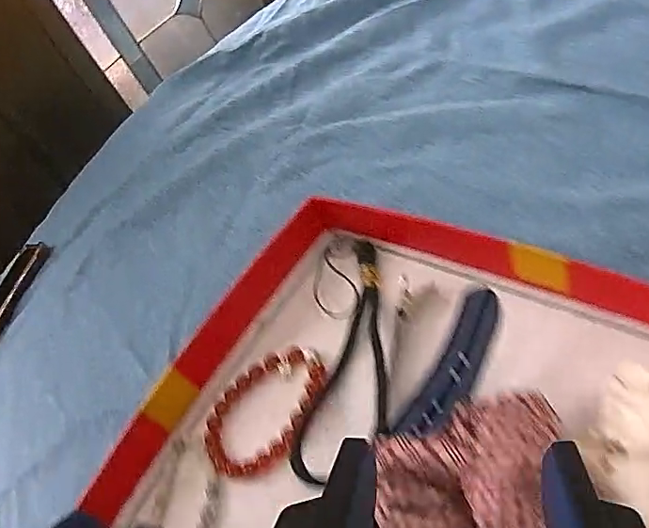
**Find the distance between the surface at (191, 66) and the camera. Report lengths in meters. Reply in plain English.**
From where the picture was taken, the surface at (191, 66) is about 0.518 m away.

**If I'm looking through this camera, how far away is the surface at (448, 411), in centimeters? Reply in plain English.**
Relative to the camera, the surface at (448, 411) sits at a depth of 19.8 cm.

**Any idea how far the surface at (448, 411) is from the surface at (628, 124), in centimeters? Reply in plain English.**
Going straight from the surface at (448, 411) to the surface at (628, 124) covers 18.7 cm.

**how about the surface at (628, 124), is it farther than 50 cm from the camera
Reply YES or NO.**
NO

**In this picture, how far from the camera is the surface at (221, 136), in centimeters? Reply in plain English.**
The surface at (221, 136) lies at roughly 42.0 cm from the camera.

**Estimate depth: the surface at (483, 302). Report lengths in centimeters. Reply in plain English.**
The camera is separated from the surface at (483, 302) by 20.5 cm.

